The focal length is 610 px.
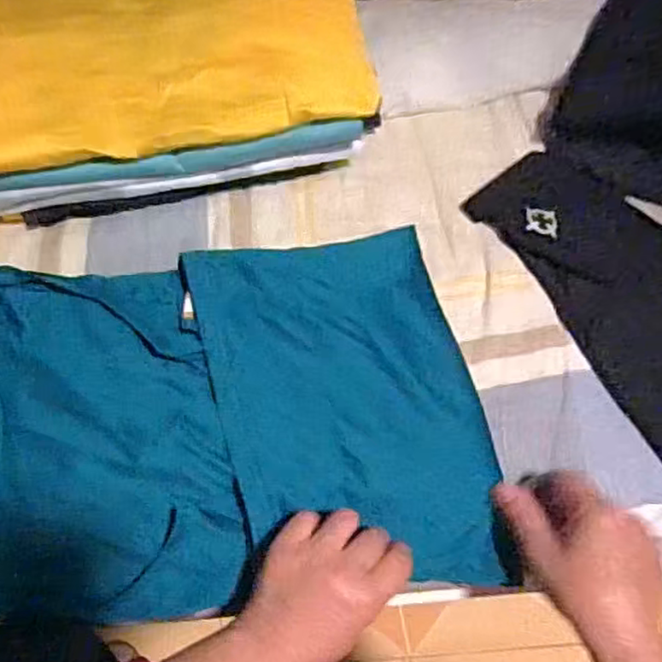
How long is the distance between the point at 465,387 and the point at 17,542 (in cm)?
35.9

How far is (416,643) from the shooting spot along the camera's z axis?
803 millimetres

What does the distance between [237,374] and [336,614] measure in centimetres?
19.6

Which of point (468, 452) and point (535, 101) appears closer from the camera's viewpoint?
point (468, 452)

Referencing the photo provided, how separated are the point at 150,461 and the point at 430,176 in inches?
14.57

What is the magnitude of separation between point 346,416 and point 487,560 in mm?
141

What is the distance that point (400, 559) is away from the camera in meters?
0.40

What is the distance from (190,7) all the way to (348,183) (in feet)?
0.66

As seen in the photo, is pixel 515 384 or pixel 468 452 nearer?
pixel 468 452

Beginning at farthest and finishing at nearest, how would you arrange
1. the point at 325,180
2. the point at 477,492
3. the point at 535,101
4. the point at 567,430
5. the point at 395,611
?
the point at 395,611 > the point at 535,101 > the point at 325,180 > the point at 567,430 > the point at 477,492

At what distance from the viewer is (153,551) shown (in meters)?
0.41

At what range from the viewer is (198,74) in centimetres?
55.3

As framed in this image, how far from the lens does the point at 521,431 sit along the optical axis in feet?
1.66

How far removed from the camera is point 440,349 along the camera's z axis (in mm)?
503

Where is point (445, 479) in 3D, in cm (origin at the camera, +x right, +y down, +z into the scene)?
(8.0, 11.1, 45.8)

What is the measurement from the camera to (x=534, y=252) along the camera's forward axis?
0.59 meters

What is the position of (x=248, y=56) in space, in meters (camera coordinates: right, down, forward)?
(-0.076, -0.222, 0.558)

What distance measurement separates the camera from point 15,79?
50.2 centimetres

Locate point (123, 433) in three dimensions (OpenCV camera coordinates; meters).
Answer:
(-0.159, 0.079, 0.444)

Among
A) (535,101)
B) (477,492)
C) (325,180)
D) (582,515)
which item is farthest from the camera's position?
(535,101)

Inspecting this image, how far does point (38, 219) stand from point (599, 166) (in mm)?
500

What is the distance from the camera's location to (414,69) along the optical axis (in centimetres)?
69.6

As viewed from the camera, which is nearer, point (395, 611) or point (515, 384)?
point (515, 384)
